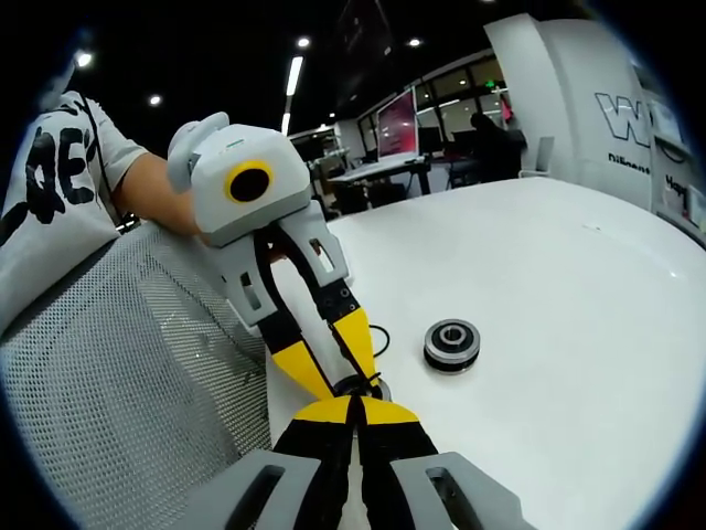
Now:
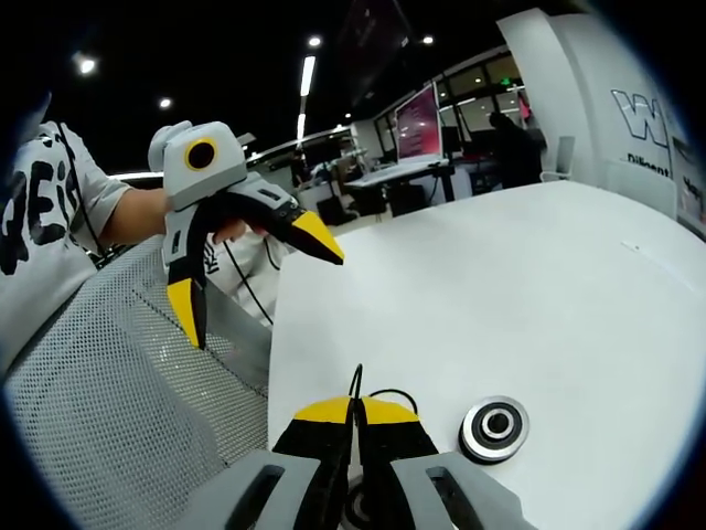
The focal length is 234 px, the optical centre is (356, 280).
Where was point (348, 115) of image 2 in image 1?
[332, 115]
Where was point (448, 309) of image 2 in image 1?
[415, 271]
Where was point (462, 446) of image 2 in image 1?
[425, 354]
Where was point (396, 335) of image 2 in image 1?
[372, 290]
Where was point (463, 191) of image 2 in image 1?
[441, 187]
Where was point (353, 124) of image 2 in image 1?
[337, 123]
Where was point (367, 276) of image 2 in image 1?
[349, 253]
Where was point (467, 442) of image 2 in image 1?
[428, 348]
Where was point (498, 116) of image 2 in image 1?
[480, 117]
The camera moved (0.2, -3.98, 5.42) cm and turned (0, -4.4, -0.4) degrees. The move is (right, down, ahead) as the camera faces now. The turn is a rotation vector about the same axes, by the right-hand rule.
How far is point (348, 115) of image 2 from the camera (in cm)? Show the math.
Match in image 1: (332, 115)
Lens distortion: too large to triangulate
Estimated depth ≈ 366.5 cm
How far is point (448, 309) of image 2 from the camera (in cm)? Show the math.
Match in image 1: (415, 271)
Lens distortion: small
Without the rotation = (415, 271) rotated by (0, 4.4, 0.4) degrees = (435, 271)
Disparity in y = 271 - 309 = -38 px
Pixels from centre = 271 - 280 = -9 px
Depth = (focal length · move down - pixels from centre · move ahead) / disparity = (234 · (-3.98) - (-9) · 5.42) / (-38) = (-931.32 - (-48.78)) / (-38) = -882.54 / (-38) = 23.2 cm
